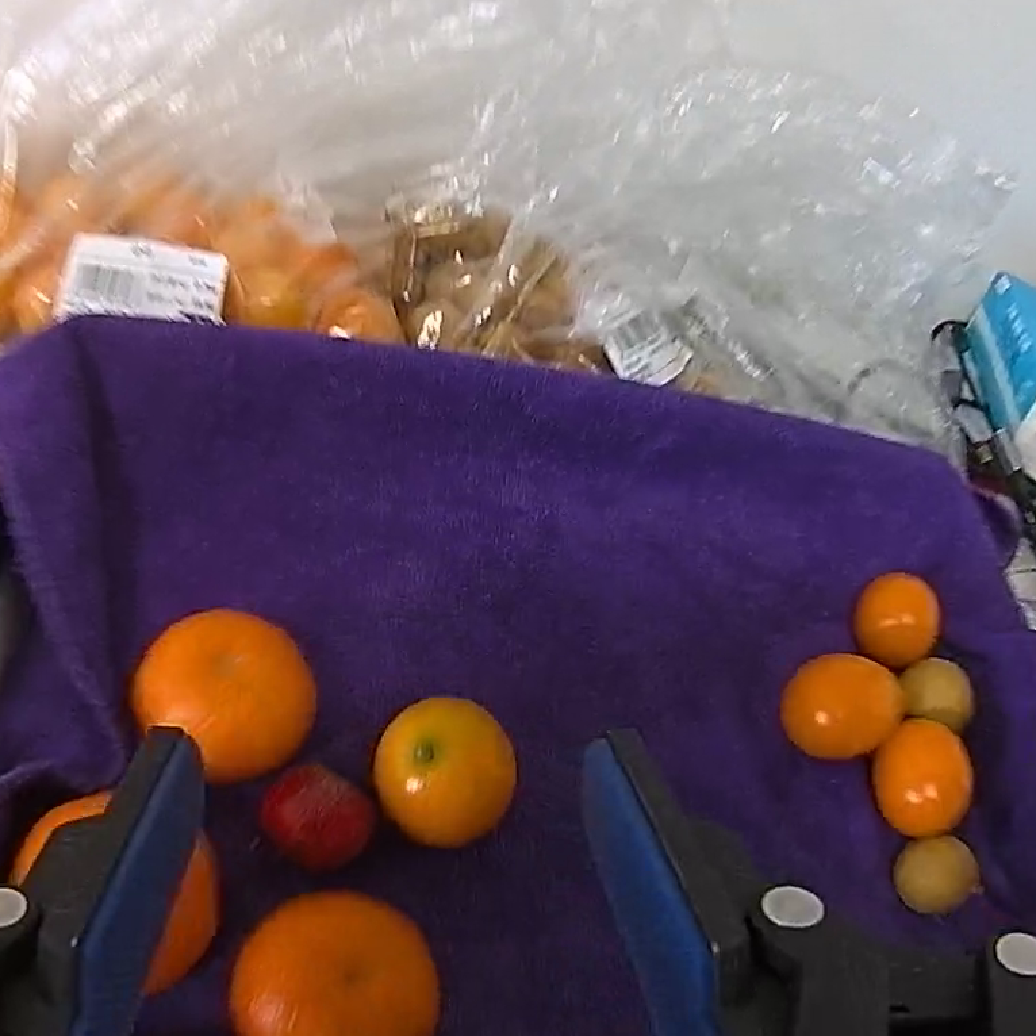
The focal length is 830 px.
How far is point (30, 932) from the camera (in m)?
0.070
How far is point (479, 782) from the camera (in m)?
0.172
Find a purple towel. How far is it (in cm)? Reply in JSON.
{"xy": [514, 526], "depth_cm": 25.4}
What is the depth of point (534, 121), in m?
0.294
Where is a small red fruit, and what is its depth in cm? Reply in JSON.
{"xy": [315, 817], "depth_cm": 16.9}
